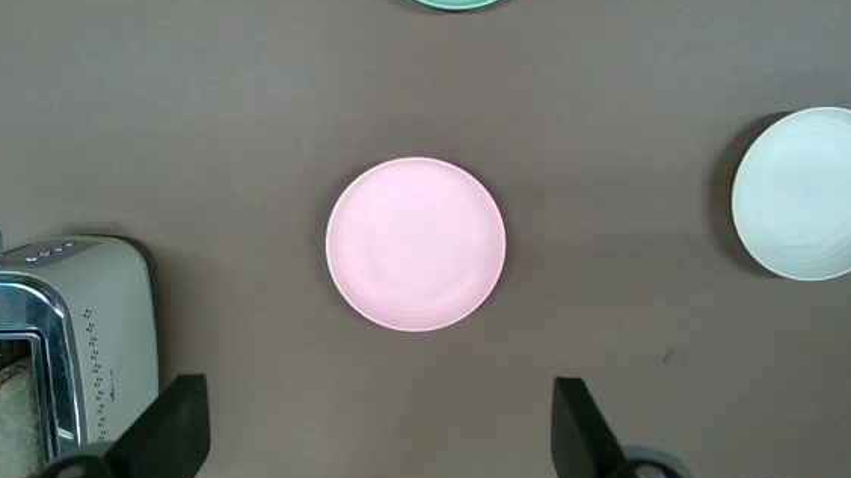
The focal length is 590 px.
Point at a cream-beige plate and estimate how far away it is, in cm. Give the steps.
Position in the image: (815, 195)
Opposite edges: (812, 109), (812, 281)
Size in the image = 281 − 109 = 172 px
True size ≈ 19.3 cm
Depth = focal length × true size / size in the image = 590 × 19.3 / 172 = 66.2 cm
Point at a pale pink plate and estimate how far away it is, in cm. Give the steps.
Position in the image: (417, 245)
Opposite edges: (325, 245), (506, 245)
Size in the image = 506 − 325 = 181 px
True size ≈ 20.2 cm
Depth = focal length × true size / size in the image = 590 × 20.2 / 181 = 65.8 cm
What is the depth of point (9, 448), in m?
0.50
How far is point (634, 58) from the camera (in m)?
0.65
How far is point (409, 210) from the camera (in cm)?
66.4
